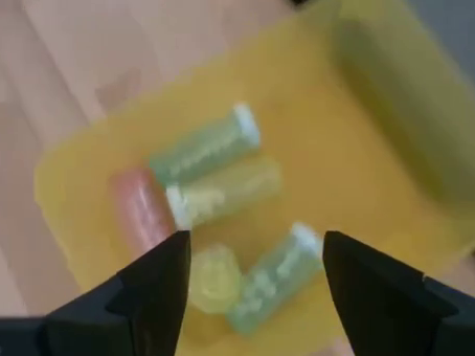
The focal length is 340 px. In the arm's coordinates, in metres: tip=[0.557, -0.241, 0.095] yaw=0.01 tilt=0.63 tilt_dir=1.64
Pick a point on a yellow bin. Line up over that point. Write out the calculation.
Yellow bin: pixel (382, 125)
Spot straight below the gripper: (250, 262)
Offset right in the image ≈ 0.083 m
Offset up in the image ≈ 0.083 m
Image right, in the arm's axes = (cos(yaw), sin(yaw)) = (cos(0.01), sin(0.01)) = (1.000, 0.010)
Image up, in the arm's axes = (-sin(yaw), cos(yaw)) = (-0.010, 1.000)
Move = offset right × image right + offset up × image up = 0.083 × (1.000, 0.010) + 0.083 × (-0.010, 1.000) = (0.082, 0.084) m
Target = tip + move = (0.557, -0.241) + (0.082, 0.084) = (0.639, -0.157) m
Length of the move = √(0.082² + 0.084²) = 0.117 m
Lined up before the move (within 0.02 m)? 0.117 ≥ 0.02, so no
